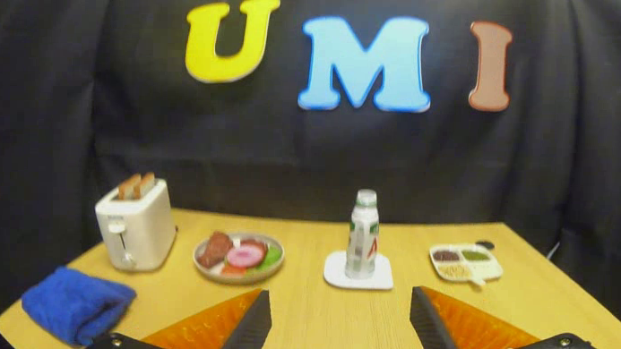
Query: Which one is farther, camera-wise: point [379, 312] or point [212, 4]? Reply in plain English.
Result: Point [212, 4] is the more distant one.
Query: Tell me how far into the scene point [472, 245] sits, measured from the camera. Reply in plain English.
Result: The depth is 0.633 m.
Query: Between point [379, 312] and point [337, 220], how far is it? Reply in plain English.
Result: Somewhere around 0.394 m.
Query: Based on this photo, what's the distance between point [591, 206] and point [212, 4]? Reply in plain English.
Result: 1.232 m
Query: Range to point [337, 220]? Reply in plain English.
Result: Its depth is about 0.815 m.
